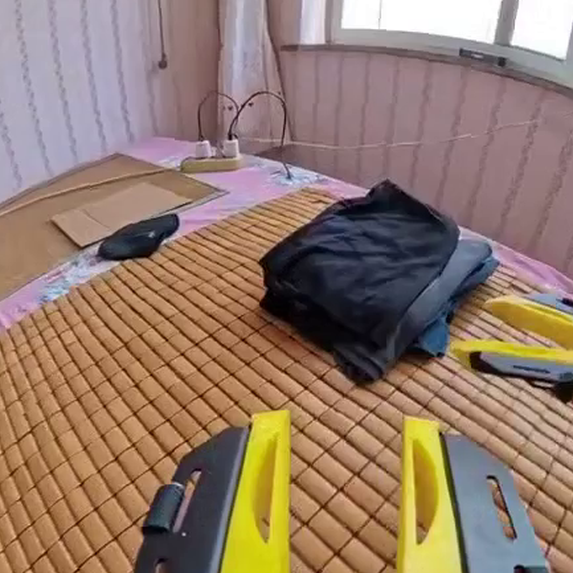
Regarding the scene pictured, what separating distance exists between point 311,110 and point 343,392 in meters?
1.71

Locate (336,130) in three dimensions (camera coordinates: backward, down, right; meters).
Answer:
(-1.719, -0.739, 0.207)

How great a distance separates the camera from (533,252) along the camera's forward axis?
46.34 inches

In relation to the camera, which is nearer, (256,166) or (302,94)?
(256,166)

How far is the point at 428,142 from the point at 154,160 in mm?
1007

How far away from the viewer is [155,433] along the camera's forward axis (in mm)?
368

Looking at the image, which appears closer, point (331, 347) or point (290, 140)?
point (331, 347)

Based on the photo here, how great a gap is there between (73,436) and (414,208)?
0.59 metres

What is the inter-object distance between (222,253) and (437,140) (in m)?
1.10

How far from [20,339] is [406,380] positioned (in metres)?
0.59

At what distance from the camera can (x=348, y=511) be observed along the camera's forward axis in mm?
279

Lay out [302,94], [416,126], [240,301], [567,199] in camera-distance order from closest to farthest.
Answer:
1. [240,301]
2. [567,199]
3. [416,126]
4. [302,94]

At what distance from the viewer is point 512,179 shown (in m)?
1.19

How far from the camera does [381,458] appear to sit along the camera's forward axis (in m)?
0.32

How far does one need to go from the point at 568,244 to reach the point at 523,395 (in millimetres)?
1007

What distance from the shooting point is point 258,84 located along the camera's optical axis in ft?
5.89

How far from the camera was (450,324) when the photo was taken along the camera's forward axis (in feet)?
1.61

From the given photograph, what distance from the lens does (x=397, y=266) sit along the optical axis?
494 mm

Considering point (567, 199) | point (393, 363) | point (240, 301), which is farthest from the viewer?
point (567, 199)

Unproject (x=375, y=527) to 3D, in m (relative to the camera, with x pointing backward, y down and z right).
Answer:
(-0.264, 0.203, 0.073)

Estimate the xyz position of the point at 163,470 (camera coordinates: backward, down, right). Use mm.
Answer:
(-329, 171, -129)

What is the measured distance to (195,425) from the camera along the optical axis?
14.67 inches

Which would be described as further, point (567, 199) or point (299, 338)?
point (567, 199)
